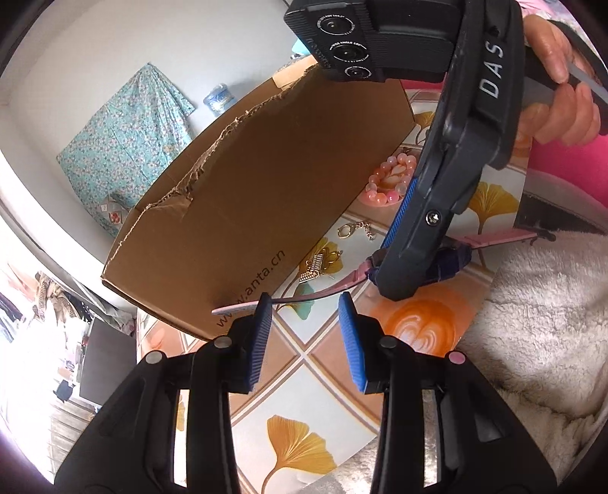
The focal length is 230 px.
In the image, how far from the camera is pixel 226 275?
0.523ft

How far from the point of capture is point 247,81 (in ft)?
6.138

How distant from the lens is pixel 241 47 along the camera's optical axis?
66.13 inches

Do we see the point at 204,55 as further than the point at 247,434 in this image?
Yes

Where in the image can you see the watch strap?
[323, 290]

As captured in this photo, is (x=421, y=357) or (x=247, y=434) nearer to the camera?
(x=421, y=357)

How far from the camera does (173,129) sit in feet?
5.579

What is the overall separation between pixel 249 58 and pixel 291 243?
2.527 m

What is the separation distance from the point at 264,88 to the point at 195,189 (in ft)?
0.868

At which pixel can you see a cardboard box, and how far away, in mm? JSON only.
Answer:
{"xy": [274, 182], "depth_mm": 152}

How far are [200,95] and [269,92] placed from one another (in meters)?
2.040

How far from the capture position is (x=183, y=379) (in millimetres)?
63

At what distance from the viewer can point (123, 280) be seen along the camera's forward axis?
0.391 ft

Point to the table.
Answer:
(296, 384)

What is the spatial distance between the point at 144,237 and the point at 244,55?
2.535 meters

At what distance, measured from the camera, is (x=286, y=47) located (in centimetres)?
188.8

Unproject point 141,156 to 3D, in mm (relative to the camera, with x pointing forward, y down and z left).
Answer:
(1616, -782, 1479)

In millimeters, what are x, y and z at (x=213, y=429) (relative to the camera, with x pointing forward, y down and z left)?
(40, 45, 22)

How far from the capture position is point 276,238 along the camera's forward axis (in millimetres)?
166

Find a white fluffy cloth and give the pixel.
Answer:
(543, 326)
